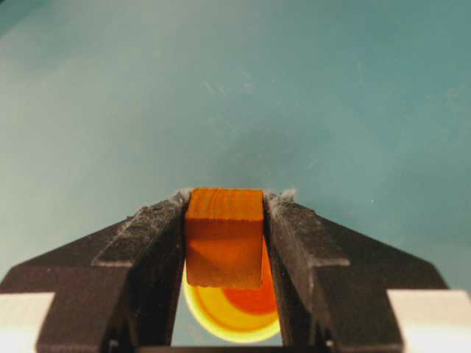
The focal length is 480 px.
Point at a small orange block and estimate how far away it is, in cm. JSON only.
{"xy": [224, 217], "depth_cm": 13.1}
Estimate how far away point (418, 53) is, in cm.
28.6
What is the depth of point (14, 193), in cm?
31.3
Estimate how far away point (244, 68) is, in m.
0.302
